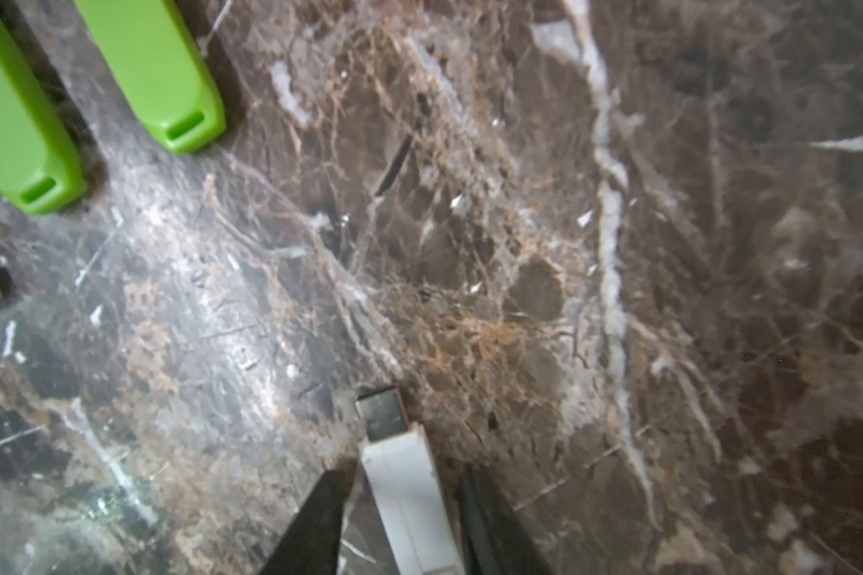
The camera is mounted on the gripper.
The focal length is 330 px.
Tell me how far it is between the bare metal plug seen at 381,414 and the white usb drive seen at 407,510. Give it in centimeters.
~2.5cm
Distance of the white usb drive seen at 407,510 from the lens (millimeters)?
~91mm
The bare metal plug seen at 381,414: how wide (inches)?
~0.5in
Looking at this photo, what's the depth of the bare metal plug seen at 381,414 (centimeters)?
~9.4cm
